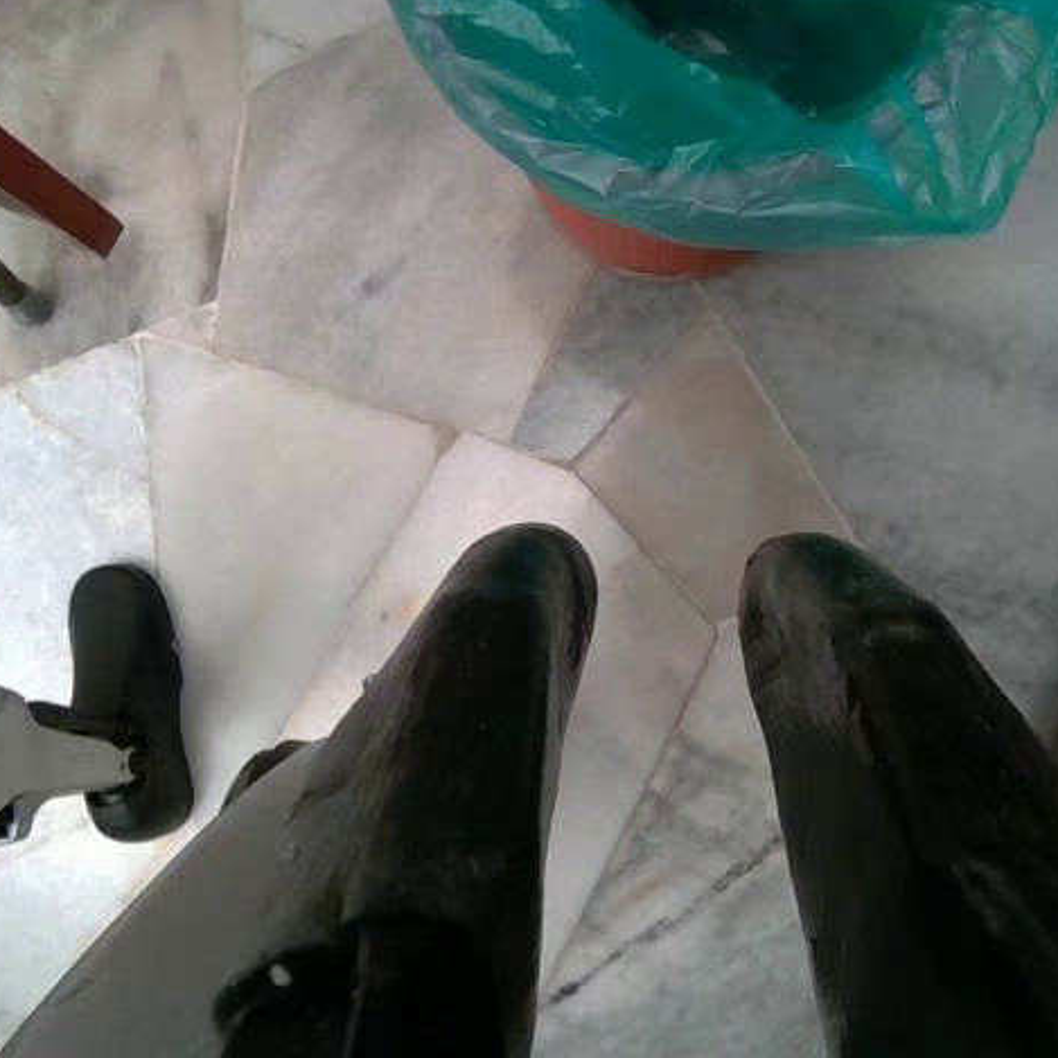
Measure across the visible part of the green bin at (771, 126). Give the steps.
Actual size ≈ 22.5 cm
Edges: (468, 126), (1045, 126)
Apparent size = 1045 - 468 = 577 px
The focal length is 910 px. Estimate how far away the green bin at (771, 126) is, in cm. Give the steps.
Depth = focal length × actual size / apparent size = 910 × 22.5 / 577 = 35.5 cm
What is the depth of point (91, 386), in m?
0.638
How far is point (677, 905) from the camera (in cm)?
62.8
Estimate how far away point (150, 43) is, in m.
0.640
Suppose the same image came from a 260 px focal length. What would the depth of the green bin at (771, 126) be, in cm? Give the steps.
Depth = focal length × actual size / apparent size = 260 × 22.5 / 577 = 10.1 cm
